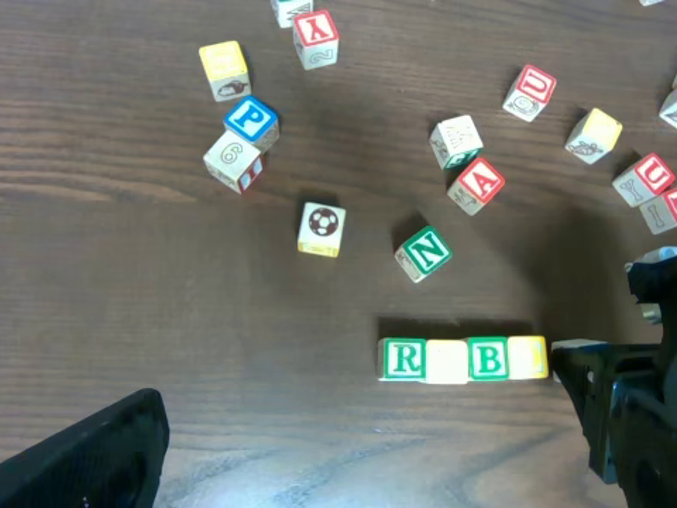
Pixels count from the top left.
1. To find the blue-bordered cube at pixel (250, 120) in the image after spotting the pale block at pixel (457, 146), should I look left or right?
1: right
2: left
2
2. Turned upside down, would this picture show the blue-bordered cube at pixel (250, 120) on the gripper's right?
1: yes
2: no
1
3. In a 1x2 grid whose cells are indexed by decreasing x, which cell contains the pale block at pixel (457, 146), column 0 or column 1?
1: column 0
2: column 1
1
